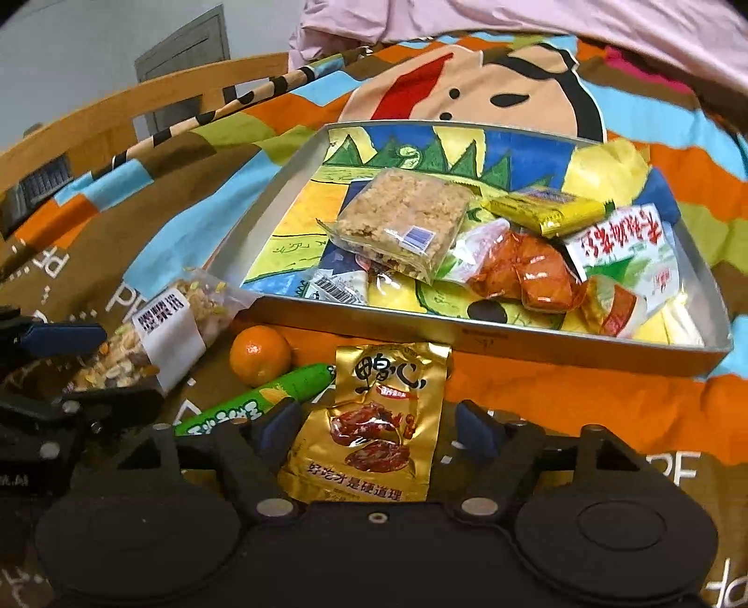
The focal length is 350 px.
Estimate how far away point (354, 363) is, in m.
0.161
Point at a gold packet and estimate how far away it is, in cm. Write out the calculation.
Position in the image: (367, 448)
Edge pixels: (310, 413), (437, 433)
Apparent size = √((437 − 310)² + (433 − 413)²) = 129 px
Actual size ≈ 5.3 cm
Depth = focal length × actual size / apparent size = 350 × 5.3 / 129 = 14.4 cm
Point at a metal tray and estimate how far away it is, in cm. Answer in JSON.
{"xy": [372, 323], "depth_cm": 19.0}
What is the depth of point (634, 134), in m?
0.276
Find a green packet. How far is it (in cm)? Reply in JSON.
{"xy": [305, 383], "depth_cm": 17.3}
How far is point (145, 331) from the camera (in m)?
0.151
